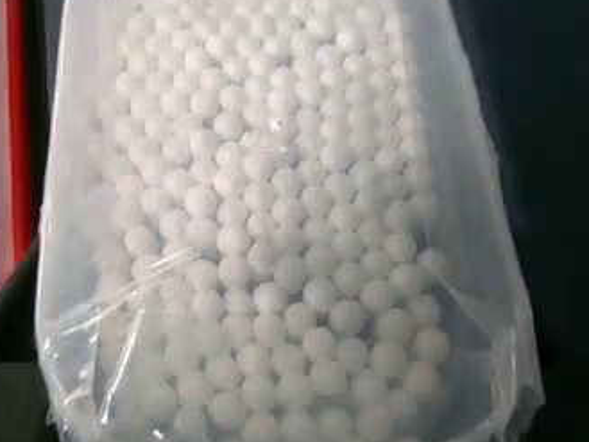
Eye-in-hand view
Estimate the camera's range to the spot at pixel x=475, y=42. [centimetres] 19.1 centimetres
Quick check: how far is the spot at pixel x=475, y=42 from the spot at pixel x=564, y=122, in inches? 1.4 inches
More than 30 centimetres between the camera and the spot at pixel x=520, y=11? no
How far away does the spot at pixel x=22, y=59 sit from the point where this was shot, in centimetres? 18.0 centimetres
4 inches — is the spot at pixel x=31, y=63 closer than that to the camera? no
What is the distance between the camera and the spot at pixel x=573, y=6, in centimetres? 19.5 centimetres
